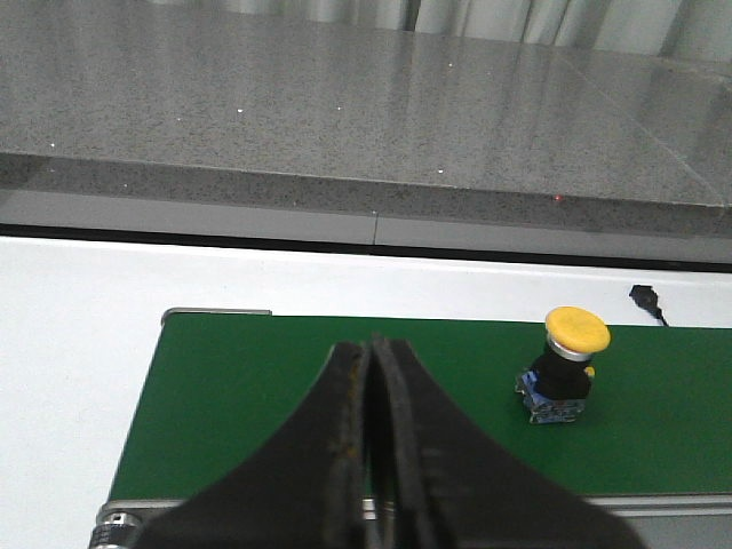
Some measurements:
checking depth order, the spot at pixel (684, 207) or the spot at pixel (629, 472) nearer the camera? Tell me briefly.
Looks like the spot at pixel (629, 472).
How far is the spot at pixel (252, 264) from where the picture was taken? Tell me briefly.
It's roughly 0.590 meters from the lens.
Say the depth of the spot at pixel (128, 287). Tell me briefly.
It's about 0.541 meters away.
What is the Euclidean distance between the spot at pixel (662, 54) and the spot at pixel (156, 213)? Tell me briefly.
1.063 meters or so.
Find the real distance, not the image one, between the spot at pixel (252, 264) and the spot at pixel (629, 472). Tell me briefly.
Estimated: 0.392 meters.
